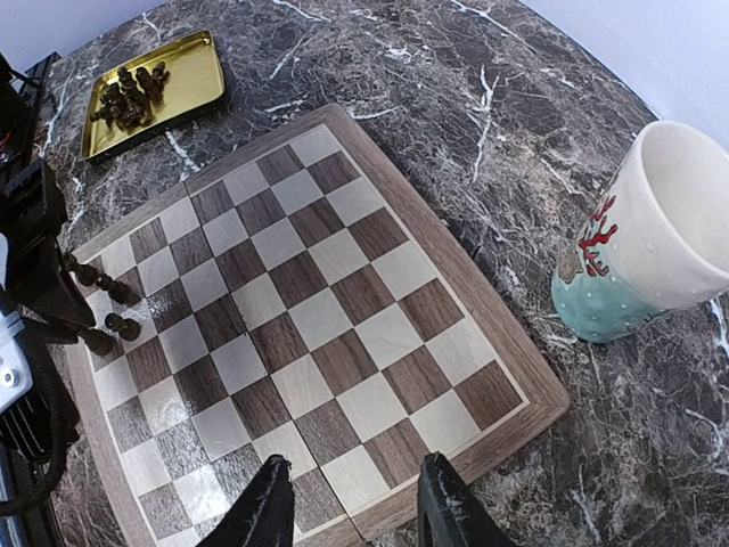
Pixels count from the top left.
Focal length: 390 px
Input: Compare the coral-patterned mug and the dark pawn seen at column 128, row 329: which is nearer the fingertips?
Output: coral-patterned mug
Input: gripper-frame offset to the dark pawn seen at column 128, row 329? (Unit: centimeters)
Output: 15.2 to the left; 4.5 down; 12.9 forward
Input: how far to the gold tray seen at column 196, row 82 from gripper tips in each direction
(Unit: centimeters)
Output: 18.2 to the left; 11.9 up; 37.8 forward
